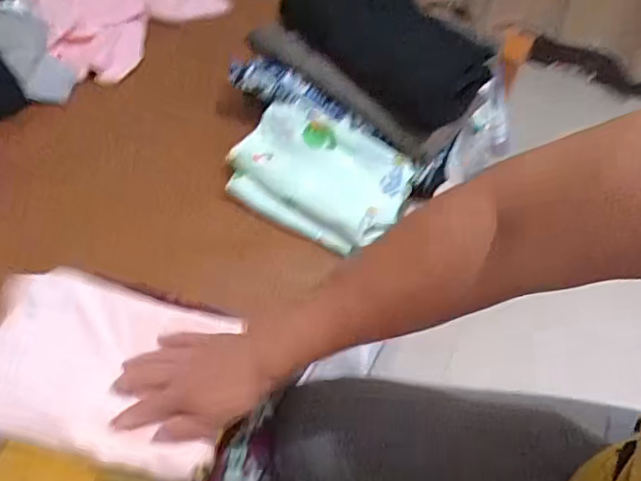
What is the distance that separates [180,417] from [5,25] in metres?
0.73

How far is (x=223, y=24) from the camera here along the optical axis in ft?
3.41

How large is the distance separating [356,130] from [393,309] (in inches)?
16.62

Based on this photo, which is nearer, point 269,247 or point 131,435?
point 131,435

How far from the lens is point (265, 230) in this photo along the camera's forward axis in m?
0.71

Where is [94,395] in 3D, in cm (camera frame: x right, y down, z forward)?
(-20.6, 14.1, 50.1)

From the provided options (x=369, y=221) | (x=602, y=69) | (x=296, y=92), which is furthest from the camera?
(x=602, y=69)

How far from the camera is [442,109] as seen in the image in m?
1.32

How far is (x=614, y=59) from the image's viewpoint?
171.5 centimetres

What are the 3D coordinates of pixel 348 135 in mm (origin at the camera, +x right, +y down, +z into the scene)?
(38, -143, 752)

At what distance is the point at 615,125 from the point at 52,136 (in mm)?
685

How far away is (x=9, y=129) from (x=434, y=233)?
64.9 centimetres

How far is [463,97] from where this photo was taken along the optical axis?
118.9 cm

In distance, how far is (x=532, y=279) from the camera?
34.8 centimetres

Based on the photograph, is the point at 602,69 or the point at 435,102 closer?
the point at 435,102

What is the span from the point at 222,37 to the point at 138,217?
0.45m

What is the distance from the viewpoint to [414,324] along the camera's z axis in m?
0.39

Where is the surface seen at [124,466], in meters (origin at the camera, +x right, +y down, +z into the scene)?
(-0.163, 0.188, 0.455)

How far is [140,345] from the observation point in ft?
1.73

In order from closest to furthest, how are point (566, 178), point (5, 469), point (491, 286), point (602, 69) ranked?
point (566, 178)
point (491, 286)
point (5, 469)
point (602, 69)

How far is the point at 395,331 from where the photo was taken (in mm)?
401

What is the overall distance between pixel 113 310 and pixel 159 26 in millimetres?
695

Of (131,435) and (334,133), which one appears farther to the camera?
(334,133)
